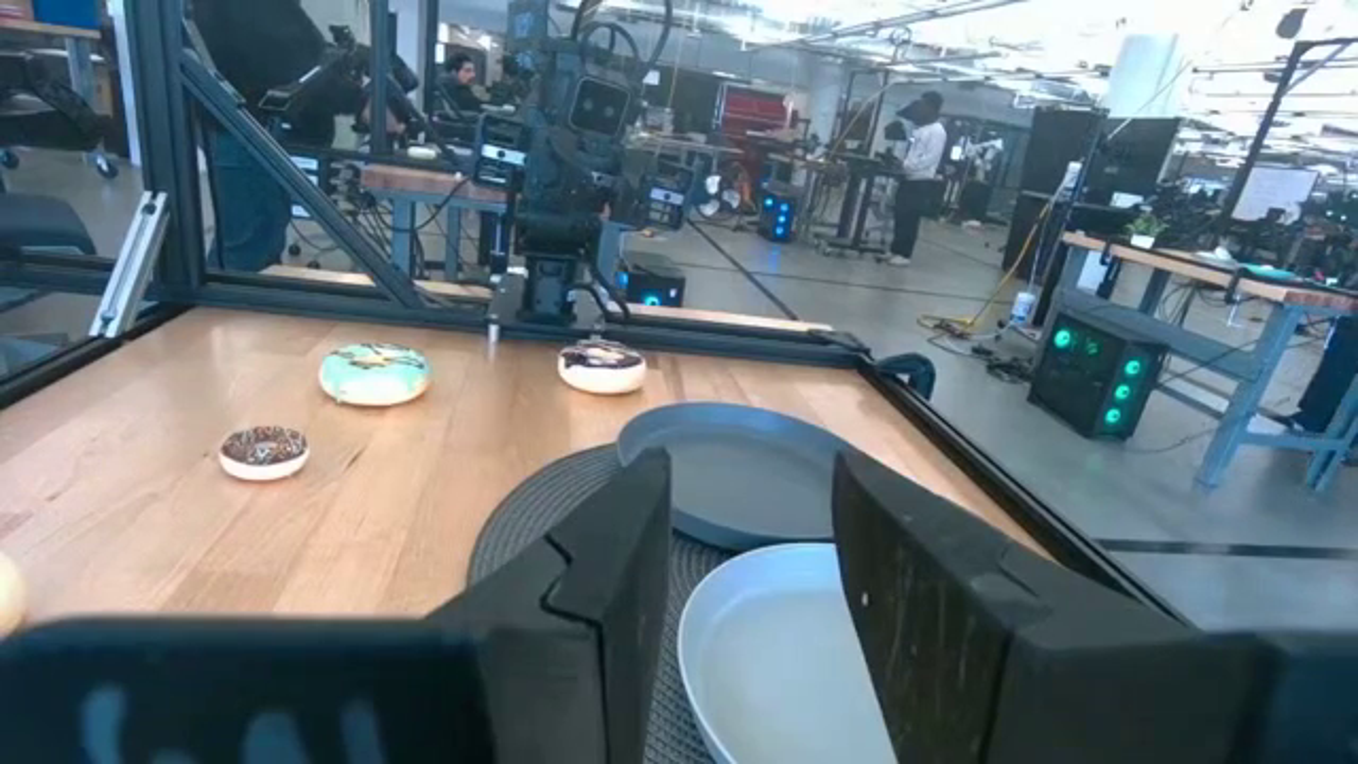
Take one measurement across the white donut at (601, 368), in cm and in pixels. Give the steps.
True span ≈ 8.1 cm
Opposite edges: (559, 367), (646, 367)
Span in pixels = 646 - 559 = 87 px
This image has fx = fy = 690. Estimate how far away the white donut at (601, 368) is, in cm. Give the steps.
Distance = focal length * true span / span in pixels = 690 * 8.1 / 87 = 64.2 cm
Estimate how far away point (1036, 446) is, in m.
2.561
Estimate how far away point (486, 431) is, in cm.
52.3
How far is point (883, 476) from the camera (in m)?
0.093
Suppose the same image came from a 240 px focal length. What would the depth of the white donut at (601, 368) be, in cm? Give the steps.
Distance = focal length * true span / span in pixels = 240 * 8.1 / 87 = 22.3 cm
